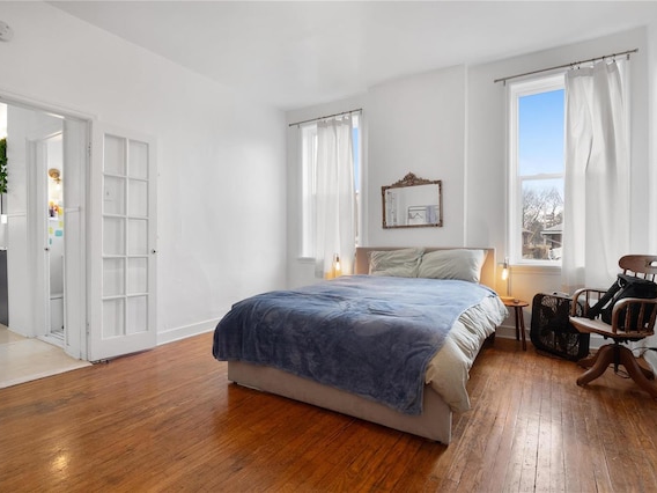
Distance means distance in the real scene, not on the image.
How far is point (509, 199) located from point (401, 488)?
326 cm

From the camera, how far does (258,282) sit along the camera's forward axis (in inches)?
196

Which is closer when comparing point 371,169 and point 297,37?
point 297,37

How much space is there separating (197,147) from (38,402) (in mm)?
2833

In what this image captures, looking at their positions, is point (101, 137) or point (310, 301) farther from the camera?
point (101, 137)

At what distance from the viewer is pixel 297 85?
448 centimetres

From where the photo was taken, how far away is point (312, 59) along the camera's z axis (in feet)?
12.5

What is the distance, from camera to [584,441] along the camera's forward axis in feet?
5.84

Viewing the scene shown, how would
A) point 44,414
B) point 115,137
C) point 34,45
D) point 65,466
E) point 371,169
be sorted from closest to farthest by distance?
point 65,466 < point 44,414 < point 34,45 < point 115,137 < point 371,169

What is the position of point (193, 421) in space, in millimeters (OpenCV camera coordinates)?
(-793, 1035, 2088)

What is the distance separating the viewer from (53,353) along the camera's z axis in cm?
334

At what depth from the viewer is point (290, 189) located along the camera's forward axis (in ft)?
17.8

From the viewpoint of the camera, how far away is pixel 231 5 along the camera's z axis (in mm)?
2913

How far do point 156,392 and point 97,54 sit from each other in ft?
9.74

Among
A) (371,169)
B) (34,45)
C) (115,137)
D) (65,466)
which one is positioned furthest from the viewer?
(371,169)

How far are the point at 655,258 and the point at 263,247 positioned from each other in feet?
13.9

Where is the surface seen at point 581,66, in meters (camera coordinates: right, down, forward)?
(2.53, -1.80, 3.41)

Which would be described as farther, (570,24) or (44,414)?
(570,24)

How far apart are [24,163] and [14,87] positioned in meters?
1.64

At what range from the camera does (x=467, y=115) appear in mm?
3988

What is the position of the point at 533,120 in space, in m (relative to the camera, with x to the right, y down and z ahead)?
(2.25, -1.37, 3.76)

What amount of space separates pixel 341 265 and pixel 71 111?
10.7 feet

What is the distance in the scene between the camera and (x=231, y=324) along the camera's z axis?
2568mm
